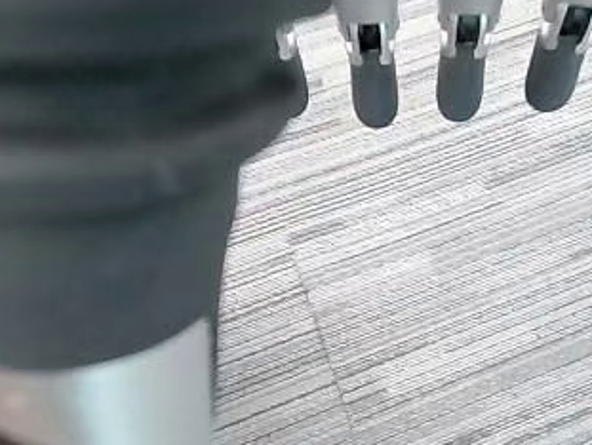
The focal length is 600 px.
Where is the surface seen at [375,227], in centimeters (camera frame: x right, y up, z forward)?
(8.0, -0.5, 59.6)

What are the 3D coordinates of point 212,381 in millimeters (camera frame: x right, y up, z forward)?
(-12, -22, 83)

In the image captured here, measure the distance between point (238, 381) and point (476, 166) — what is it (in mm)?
321

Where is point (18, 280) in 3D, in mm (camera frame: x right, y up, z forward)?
(-28, -6, 64)

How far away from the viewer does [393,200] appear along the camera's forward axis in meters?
0.608

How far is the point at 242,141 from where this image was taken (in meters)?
0.069

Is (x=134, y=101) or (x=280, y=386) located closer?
(x=134, y=101)

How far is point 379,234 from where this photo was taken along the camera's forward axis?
0.592 m

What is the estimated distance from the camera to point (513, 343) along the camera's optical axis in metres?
0.522

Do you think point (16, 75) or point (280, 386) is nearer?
point (16, 75)

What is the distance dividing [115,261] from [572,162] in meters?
0.616

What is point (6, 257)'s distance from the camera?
6.3 cm

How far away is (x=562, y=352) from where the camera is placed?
20.16 inches

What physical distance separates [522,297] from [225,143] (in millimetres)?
527

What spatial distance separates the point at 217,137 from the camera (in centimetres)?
6.7

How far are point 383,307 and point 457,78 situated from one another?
39.1 centimetres

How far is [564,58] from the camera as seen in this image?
16.2cm

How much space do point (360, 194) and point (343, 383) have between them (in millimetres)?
196

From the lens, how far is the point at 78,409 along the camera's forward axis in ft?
0.230

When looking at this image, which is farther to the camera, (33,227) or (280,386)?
(280,386)

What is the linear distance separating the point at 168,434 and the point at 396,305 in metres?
0.492
